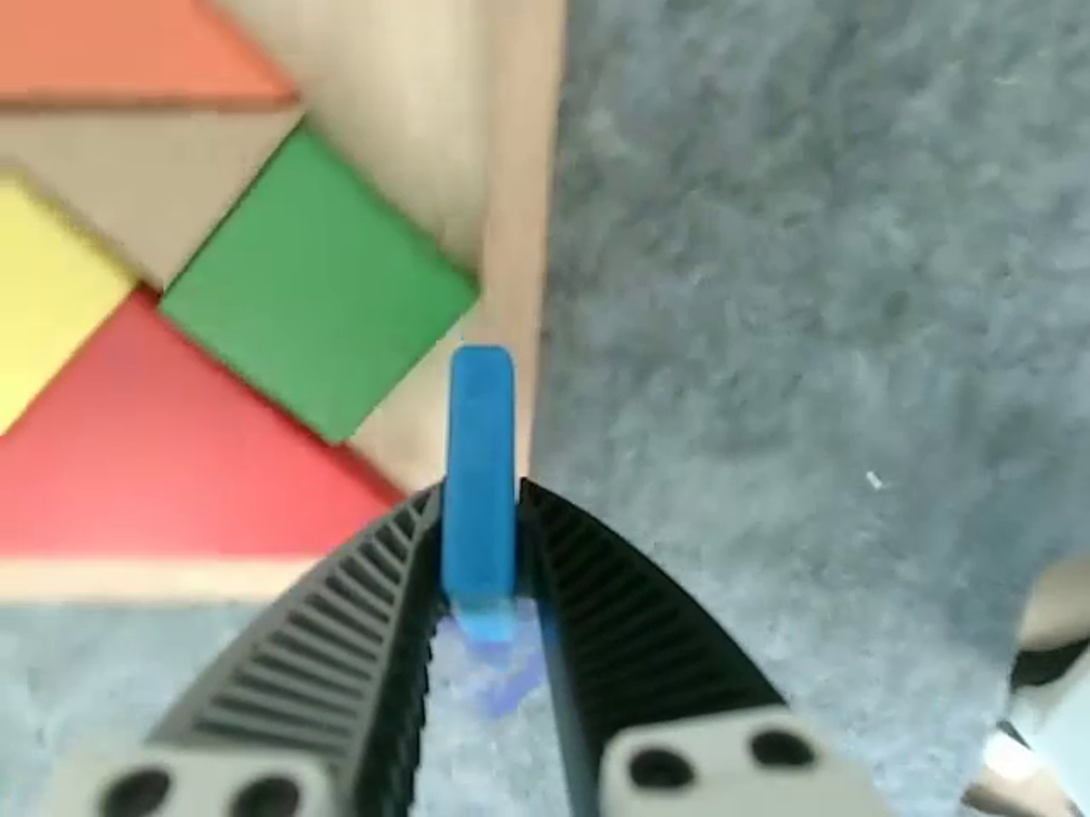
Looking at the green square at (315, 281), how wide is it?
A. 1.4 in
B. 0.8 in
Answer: A
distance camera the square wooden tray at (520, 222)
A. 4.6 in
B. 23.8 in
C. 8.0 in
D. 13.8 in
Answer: A
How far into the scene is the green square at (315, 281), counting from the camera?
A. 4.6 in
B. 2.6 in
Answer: A
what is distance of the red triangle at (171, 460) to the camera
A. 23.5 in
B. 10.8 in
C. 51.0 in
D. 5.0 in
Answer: D
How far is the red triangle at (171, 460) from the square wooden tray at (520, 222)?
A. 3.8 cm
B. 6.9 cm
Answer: B
